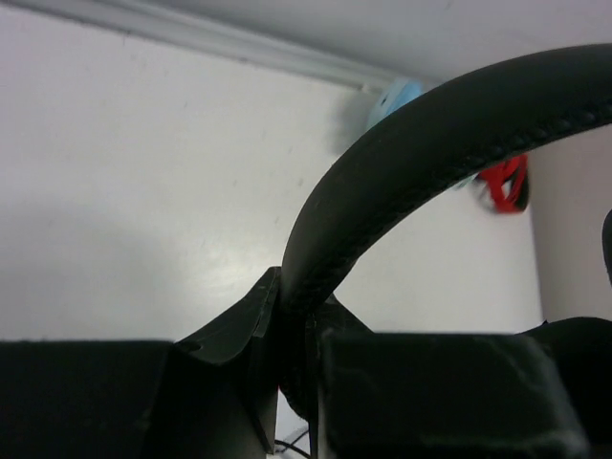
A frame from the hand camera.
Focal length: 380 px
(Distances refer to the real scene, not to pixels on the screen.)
The Euclidean distance from point (x=543, y=266) to point (x=408, y=154) measures 1014 mm.
Point (x=251, y=103) and the headband located at (x=402, y=163) are 455 mm apart.
Point (x=408, y=154) sits 84 mm from the camera.
The nearer to the camera, of point (x=178, y=298) and point (x=385, y=275), is point (x=178, y=298).
The vector from point (x=178, y=298) to point (x=259, y=48) has a length of 364 mm.
The distance between the lens and point (x=543, y=266) is 922 mm.
The headband located at (x=402, y=163) is at a depth of 84 mm.
Going straight from point (x=557, y=215) to point (x=385, y=275) covers 568 mm.
